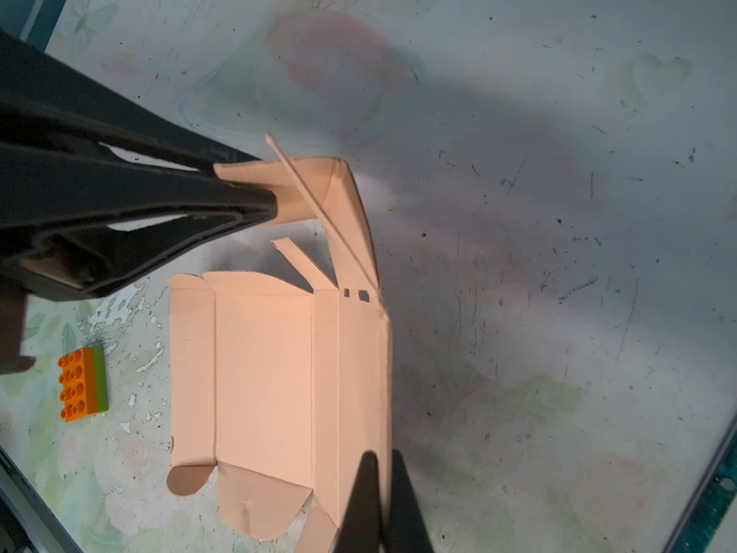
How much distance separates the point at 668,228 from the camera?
0.197 meters

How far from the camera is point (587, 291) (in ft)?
0.674

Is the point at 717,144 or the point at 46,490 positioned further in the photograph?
the point at 46,490

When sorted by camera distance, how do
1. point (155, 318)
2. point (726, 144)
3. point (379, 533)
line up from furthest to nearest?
point (155, 318), point (726, 144), point (379, 533)

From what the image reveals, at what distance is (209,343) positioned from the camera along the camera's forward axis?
0.256 meters

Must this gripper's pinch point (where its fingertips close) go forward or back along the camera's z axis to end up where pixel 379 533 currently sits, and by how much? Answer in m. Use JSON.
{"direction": "back", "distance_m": 0.028}

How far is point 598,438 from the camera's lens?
190mm

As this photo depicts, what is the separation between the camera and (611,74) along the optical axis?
0.224 meters

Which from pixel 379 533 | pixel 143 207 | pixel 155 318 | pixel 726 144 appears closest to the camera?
pixel 379 533

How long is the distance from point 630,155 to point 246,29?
1.246 feet

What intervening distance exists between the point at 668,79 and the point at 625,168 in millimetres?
64

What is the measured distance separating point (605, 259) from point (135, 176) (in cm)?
25.3

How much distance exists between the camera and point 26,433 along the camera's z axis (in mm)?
364

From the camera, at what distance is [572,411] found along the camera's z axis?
0.197 meters

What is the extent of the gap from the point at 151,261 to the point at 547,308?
22.7cm

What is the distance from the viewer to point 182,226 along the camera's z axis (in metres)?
0.123

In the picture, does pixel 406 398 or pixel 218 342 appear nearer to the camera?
pixel 406 398

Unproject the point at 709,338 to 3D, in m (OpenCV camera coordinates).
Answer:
(0.207, 0.035, 0.181)

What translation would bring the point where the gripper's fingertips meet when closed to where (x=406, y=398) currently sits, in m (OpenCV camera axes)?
(0.027, 0.032, 0.139)

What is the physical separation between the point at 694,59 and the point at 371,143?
0.228 m

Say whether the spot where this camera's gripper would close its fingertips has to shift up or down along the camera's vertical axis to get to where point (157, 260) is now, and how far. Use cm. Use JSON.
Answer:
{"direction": "up", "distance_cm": 6.0}

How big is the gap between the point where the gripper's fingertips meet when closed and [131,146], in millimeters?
119

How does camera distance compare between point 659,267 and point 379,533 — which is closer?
point 379,533

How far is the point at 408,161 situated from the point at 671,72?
184mm

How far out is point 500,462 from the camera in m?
0.205

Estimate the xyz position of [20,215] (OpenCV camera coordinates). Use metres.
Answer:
(-0.088, -0.014, 0.083)

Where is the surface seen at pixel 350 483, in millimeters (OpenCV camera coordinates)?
(-6, 73, 115)
